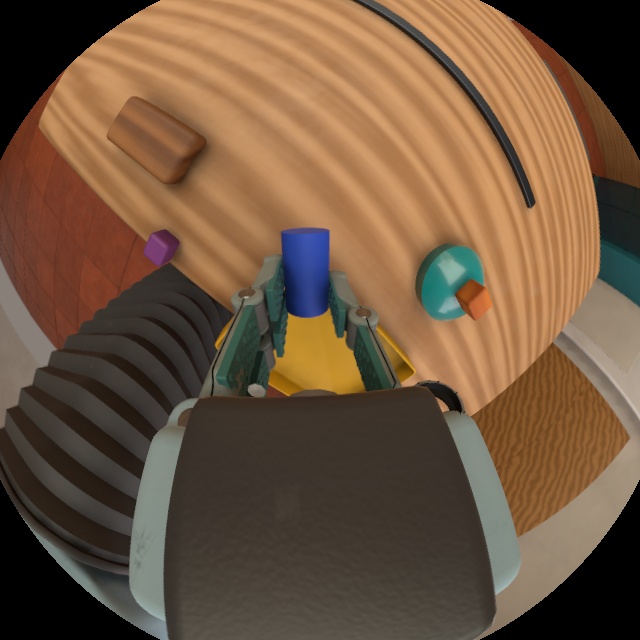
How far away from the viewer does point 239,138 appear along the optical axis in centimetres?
14.8

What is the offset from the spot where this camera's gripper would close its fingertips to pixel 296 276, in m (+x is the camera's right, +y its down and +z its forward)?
(-0.005, -0.010, -0.015)

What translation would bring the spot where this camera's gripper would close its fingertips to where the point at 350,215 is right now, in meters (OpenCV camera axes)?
(0.039, -0.091, 0.067)

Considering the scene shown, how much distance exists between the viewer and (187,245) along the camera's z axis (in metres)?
0.20

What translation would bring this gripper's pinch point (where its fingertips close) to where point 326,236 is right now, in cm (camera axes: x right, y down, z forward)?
(1.2, -3.1, -2.1)

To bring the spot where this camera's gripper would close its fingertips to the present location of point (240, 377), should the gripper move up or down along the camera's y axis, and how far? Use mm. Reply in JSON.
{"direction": "down", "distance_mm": 33}

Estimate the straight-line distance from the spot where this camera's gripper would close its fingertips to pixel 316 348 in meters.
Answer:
0.15

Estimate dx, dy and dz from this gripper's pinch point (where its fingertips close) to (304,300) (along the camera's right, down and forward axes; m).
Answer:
(-0.001, 0.003, -0.008)

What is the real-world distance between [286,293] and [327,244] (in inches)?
1.51

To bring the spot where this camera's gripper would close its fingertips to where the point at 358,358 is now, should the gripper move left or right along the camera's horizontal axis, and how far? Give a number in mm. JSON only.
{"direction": "right", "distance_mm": 25}

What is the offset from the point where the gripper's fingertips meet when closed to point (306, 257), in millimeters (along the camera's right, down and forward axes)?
(1, -19, -21)

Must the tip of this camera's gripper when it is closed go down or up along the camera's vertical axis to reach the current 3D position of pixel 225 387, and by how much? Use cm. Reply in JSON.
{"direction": "down", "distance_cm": 3.4}

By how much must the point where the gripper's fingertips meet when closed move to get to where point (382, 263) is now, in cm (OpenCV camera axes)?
(7.7, -4.8, 9.4)

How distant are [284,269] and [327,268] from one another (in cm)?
2.5

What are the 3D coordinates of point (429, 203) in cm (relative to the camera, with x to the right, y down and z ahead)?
(12.0, -12.7, 19.1)

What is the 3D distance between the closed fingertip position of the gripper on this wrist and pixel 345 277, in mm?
27

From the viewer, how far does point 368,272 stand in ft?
0.76

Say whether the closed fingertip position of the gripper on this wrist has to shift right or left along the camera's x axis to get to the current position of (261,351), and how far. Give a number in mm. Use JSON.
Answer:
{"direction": "left", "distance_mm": 20}

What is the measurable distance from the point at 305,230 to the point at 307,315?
5.0 centimetres

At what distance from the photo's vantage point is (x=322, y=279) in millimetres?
122
